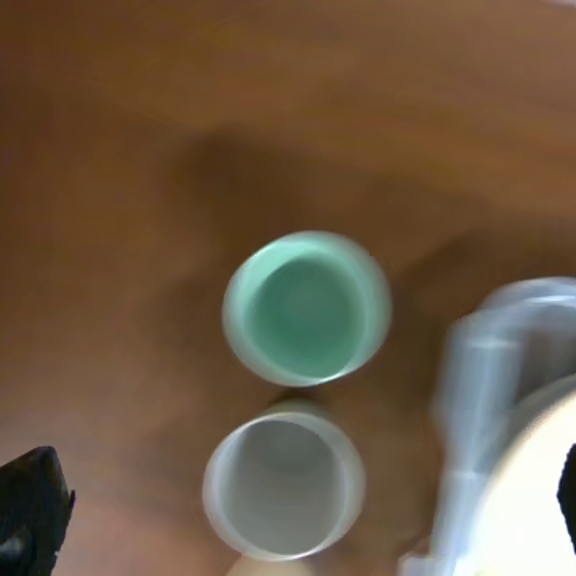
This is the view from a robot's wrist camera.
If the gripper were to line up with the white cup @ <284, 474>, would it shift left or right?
Left for the white cup @ <284, 474>.

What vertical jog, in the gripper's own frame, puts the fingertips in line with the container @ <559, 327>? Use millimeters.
Go 104 mm down.

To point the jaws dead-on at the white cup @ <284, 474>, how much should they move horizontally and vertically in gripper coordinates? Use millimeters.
Shift 25 mm left and 195 mm down.

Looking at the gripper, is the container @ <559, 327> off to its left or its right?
For the container @ <559, 327>, it's right.

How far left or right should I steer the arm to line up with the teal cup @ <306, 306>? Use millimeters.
That's 10 mm left.

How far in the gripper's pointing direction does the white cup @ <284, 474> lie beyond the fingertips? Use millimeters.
Roughly 190 mm ahead of the tips.

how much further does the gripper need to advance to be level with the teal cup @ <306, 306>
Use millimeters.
Around 239 mm forward.

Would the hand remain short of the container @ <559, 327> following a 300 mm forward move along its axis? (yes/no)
no

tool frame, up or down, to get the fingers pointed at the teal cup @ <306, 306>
Move the gripper down.

